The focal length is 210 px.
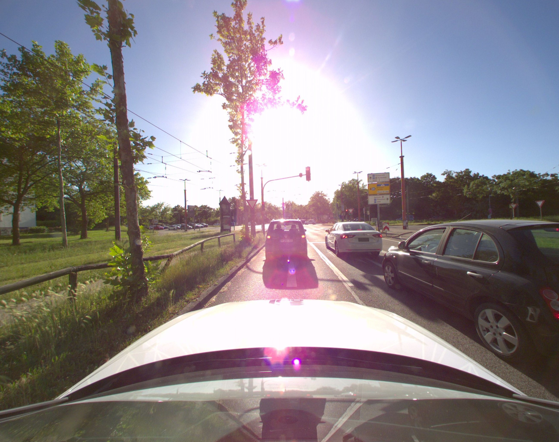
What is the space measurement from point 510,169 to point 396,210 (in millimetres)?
33991

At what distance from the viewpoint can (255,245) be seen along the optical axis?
11915 millimetres

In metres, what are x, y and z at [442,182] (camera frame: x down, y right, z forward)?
(-11.21, 48.92, 64.16)

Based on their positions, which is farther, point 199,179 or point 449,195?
point 449,195

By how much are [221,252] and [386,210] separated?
69.8 m

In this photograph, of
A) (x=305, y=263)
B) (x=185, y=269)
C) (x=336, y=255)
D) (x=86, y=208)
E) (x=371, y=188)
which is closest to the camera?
(x=185, y=269)

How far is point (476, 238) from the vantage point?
9.06ft

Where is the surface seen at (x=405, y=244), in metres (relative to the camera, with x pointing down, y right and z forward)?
(0.50, 2.47, 4.23)

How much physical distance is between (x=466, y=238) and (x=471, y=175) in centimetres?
7649

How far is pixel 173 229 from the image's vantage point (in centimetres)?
6380

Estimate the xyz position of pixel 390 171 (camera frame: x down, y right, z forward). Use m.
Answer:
(-4.87, 11.10, 21.61)

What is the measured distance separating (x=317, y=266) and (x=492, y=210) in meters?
68.7

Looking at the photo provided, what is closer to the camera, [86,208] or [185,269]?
[185,269]

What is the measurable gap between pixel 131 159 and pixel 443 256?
539 centimetres

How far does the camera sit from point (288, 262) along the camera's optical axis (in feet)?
24.8

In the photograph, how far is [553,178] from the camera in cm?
5018

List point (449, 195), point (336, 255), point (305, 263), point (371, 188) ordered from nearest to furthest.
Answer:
1. point (305, 263)
2. point (336, 255)
3. point (371, 188)
4. point (449, 195)

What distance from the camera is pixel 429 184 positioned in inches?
2490

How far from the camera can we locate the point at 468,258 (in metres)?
3.14

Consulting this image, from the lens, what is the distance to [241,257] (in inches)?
319

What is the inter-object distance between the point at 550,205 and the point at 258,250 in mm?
77583

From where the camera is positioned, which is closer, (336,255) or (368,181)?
(336,255)

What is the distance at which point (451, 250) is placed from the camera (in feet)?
11.0
